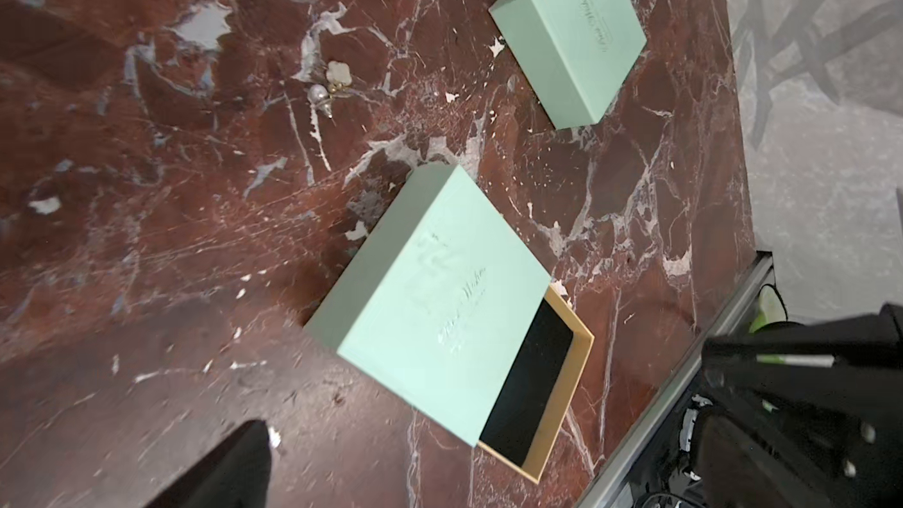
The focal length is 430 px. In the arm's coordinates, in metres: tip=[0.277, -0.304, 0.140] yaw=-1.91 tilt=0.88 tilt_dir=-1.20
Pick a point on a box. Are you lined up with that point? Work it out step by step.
Box: at (565, 15)
Going straight down, the gripper lands at: (289, 335)
Error right in the picture ≈ 0.143 m
Error up in the picture ≈ 0.162 m
Picture right, in the arm's axes = (cos(yaw), sin(yaw)) = (cos(-1.91), sin(-1.91)) = (-0.333, -0.943)
Picture up, in the arm's axes = (-sin(yaw), cos(yaw)) = (0.943, -0.333)
Move = error right × picture right + error up × picture up = 0.143 × (-0.333, -0.943) + 0.162 × (0.943, -0.333) = (0.105, -0.189) m
Goal = tip + move = (0.277, -0.304) + (0.105, -0.189) = (0.382, -0.493) m
Length of the move = √(0.105² + (-0.189)²) = 0.216 m
Lined up (within 0.02 m)? 0.216 ≥ 0.02, so no
